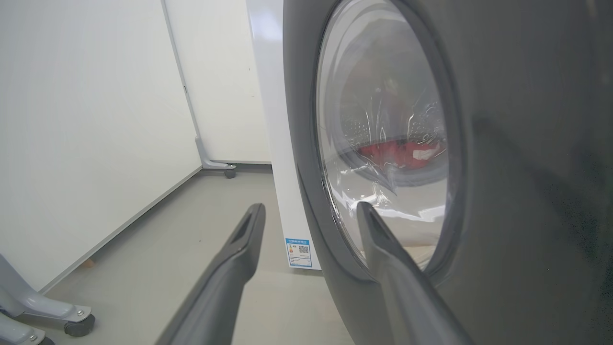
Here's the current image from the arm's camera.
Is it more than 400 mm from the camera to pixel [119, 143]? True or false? true
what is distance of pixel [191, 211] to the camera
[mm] 1037 mm or so.
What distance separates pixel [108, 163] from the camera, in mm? Its depth is about 813 mm.
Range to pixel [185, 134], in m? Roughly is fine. 1.18 m or so.
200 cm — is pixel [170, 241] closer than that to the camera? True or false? true
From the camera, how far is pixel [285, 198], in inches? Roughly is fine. Approximately 22 in.
